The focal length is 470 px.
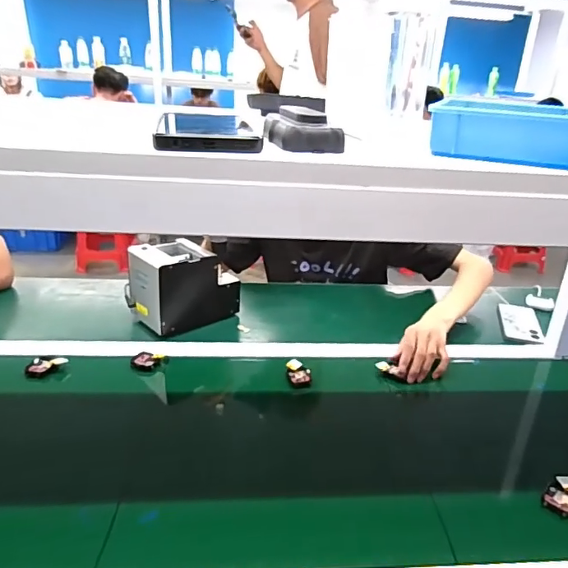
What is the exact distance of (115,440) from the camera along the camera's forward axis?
3.575 feet

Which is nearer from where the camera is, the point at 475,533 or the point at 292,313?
the point at 475,533

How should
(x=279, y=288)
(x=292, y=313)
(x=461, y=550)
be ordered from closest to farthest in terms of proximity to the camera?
(x=461, y=550) → (x=292, y=313) → (x=279, y=288)

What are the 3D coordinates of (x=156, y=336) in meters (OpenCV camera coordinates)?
(-0.235, 0.097, 0.896)

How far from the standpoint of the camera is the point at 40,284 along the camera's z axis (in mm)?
1118

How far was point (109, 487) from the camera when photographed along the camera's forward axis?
1119 millimetres

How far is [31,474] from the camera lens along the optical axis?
1.162 metres

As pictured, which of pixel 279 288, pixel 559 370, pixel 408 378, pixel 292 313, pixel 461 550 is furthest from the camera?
pixel 279 288

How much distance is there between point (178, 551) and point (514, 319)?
2.677ft

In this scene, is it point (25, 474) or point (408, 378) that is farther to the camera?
point (25, 474)

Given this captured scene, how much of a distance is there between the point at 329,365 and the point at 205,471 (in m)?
0.477

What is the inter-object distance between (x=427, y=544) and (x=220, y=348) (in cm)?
48.2

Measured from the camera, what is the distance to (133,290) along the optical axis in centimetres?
92.7

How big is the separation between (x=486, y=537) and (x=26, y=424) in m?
1.040

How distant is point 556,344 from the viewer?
0.900 meters

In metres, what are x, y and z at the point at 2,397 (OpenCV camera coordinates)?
(-0.652, 0.264, 1.144)

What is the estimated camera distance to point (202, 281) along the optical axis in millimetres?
909

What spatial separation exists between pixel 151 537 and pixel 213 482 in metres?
0.625

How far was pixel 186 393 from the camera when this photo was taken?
975 millimetres

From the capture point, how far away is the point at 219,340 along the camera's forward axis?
3.084 feet

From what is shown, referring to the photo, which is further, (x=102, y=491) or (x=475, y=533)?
(x=102, y=491)

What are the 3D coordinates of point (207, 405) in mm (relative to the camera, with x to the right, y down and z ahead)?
(-176, 285, 1123)

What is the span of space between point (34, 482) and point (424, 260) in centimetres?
108.0
